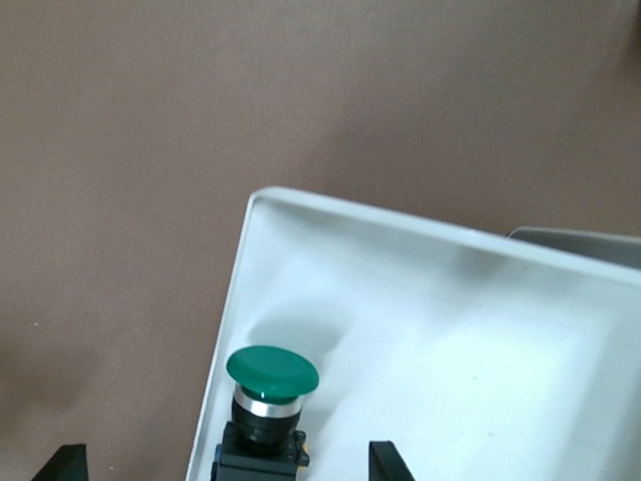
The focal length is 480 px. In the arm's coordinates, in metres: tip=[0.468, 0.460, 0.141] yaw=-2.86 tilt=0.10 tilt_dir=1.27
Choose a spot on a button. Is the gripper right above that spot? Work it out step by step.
Button: pixel (263, 442)
Spot straight below the gripper: (233, 421)
Offset right in the image: about 0.011 m
Offset up in the image: about -0.007 m
Image right, in the arm's axes = (cos(yaw), sin(yaw)) = (cos(-2.86), sin(-2.86)) = (-0.961, -0.278)
Image up, in the arm's axes = (-sin(yaw), cos(yaw)) = (0.278, -0.961)
Move = offset right * image right + offset up * image up = 0.011 * (-0.961, -0.278) + (-0.007) * (0.278, -0.961) = (-0.013, 0.004) m
Target = tip + move = (0.468, 0.460) + (-0.013, 0.004) = (0.455, 0.464) m
Distance to move = sqrt((-0.013)^2 + 0.004^2) = 0.014 m
Lined up (within 0.02 m)? 0.014 < 0.02, so yes
